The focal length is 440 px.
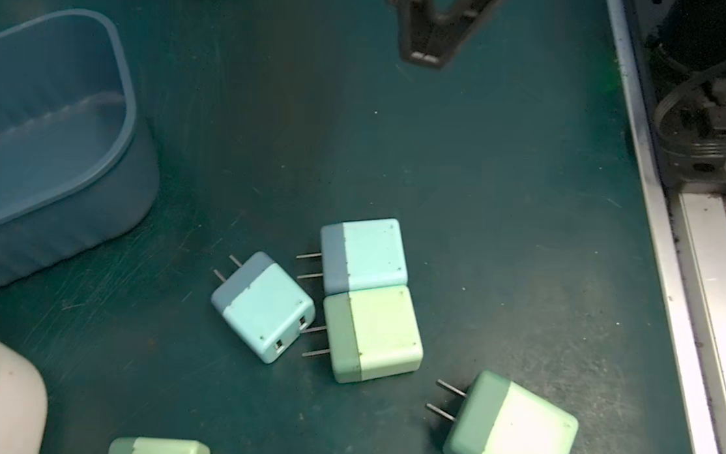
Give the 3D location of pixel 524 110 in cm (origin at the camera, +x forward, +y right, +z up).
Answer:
(31.7, 10.5, 7.0)

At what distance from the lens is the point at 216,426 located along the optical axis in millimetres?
217

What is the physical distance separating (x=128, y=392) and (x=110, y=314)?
4.9 centimetres

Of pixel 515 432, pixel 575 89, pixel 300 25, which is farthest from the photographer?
pixel 300 25

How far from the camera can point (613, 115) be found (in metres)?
0.313

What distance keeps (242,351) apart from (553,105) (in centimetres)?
25.3

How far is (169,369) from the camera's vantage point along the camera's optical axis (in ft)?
0.762

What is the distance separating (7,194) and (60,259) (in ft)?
0.269

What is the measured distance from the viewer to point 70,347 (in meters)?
0.238

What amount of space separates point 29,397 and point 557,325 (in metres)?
0.276

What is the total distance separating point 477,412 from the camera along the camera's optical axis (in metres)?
0.198

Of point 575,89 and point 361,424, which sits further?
point 575,89

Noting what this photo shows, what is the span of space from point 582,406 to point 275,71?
28.9cm

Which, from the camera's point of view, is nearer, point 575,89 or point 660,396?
point 660,396

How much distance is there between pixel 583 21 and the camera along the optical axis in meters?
0.356

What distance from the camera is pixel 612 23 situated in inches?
13.80

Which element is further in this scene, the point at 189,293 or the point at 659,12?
the point at 659,12

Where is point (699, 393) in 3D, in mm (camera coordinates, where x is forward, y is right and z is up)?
(228, 161, -77)

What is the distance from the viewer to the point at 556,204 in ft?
0.923

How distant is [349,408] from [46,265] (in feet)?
0.693

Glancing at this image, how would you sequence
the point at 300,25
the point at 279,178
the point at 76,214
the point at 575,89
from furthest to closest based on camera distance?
the point at 300,25
the point at 575,89
the point at 279,178
the point at 76,214

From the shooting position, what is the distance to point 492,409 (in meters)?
0.198

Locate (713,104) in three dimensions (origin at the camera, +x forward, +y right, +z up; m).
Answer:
(0.289, 0.199, 0.064)
